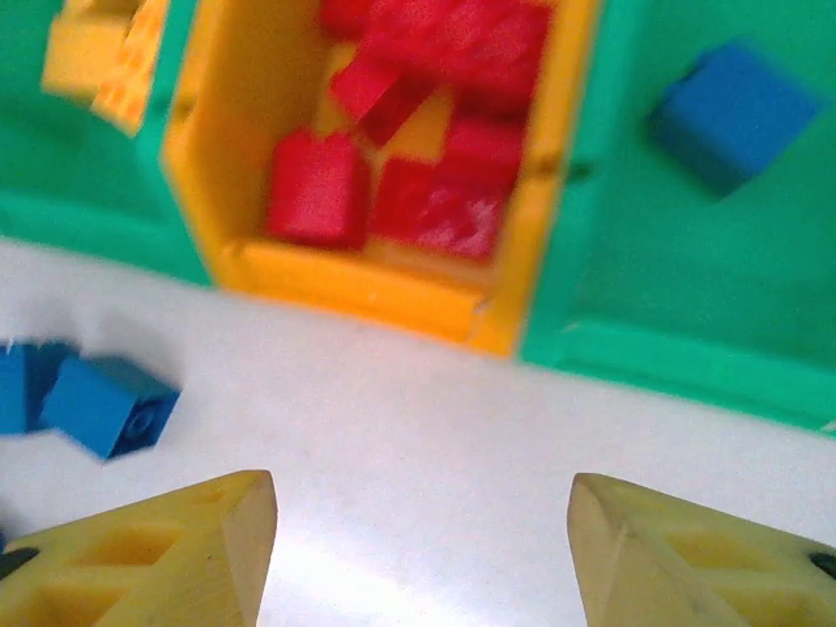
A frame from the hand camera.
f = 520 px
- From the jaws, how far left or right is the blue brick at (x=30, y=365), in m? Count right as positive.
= -0.175
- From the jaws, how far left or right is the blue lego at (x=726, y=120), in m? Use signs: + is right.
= 0.102
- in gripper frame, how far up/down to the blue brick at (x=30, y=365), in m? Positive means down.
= 0.051
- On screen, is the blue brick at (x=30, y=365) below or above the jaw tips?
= above
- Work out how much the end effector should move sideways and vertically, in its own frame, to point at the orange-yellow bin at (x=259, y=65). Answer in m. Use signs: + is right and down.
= -0.058, -0.069
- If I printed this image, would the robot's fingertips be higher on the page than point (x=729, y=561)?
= yes
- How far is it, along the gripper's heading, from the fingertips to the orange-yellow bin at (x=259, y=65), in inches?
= 5.2
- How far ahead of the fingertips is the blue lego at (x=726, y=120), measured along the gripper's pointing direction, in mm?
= 113
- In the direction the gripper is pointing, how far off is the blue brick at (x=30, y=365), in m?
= 0.123
